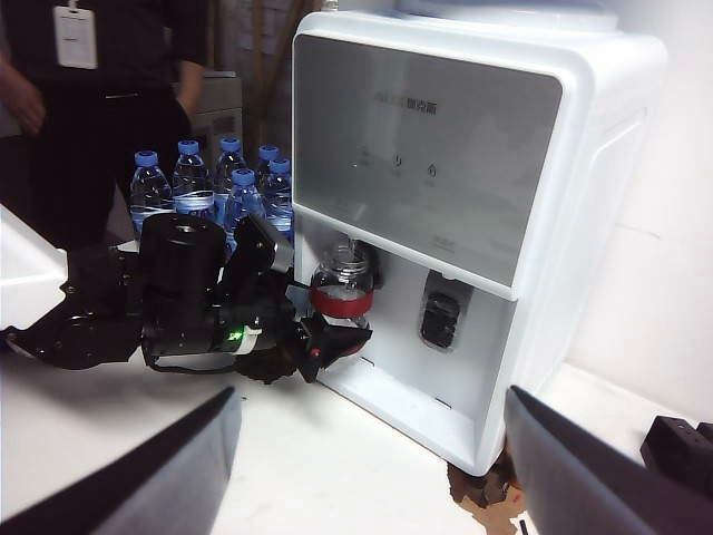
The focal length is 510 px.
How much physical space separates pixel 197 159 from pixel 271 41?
174.3 centimetres

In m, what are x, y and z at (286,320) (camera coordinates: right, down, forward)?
(-0.071, 0.051, 0.474)

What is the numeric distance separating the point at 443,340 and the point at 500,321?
0.055 m

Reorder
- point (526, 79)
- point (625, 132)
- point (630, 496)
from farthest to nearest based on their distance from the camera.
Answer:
point (625, 132)
point (526, 79)
point (630, 496)

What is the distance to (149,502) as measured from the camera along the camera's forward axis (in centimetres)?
7.5

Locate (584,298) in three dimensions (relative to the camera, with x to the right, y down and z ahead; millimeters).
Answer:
(265, 38, 610)

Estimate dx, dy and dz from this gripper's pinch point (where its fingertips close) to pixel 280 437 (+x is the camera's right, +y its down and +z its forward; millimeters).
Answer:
(-78, 144, 441)

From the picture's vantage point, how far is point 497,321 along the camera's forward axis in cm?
44.6

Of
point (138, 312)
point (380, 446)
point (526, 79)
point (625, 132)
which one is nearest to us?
point (526, 79)

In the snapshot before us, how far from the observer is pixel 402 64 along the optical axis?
378 millimetres

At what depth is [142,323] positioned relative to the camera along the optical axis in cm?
40.8

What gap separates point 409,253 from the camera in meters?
0.436

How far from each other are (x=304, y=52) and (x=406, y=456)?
1.317ft

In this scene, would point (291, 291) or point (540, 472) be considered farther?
point (291, 291)

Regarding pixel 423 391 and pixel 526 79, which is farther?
pixel 423 391

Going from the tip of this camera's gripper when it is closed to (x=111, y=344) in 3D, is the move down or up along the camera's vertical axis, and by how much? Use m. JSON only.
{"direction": "down", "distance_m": 0.025}

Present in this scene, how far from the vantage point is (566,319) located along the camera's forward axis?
0.569 m

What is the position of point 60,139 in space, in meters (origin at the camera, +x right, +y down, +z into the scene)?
(-0.681, -0.285, 1.148)

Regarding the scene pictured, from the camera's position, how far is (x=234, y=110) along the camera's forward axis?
227.3 centimetres

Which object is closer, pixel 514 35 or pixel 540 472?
pixel 540 472

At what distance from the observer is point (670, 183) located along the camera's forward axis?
546 mm

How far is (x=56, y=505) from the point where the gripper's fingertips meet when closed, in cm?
4.3

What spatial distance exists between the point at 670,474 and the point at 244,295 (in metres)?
0.453

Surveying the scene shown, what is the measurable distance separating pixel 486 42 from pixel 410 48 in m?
0.055

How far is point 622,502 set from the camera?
0.211ft

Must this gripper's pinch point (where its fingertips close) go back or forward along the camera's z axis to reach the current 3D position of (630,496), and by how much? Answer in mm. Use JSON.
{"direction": "back", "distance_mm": 32}

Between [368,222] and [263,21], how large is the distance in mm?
2236
